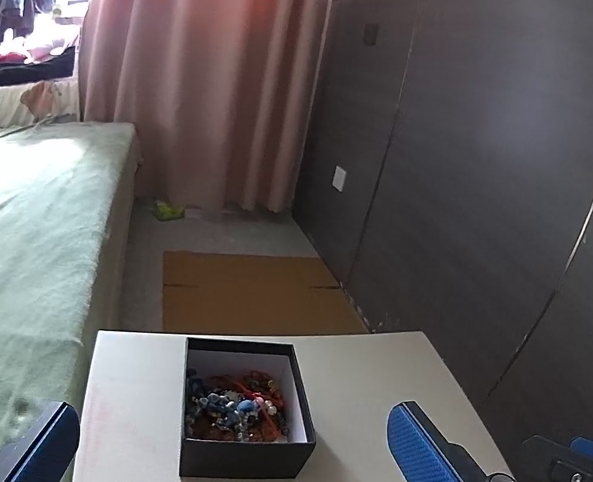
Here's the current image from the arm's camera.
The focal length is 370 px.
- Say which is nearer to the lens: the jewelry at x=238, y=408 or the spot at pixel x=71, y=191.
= jewelry at x=238, y=408
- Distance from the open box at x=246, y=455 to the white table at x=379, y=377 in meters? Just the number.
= 0.222
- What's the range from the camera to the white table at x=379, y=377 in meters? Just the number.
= 0.418
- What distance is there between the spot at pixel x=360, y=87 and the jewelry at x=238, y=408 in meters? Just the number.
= 1.347
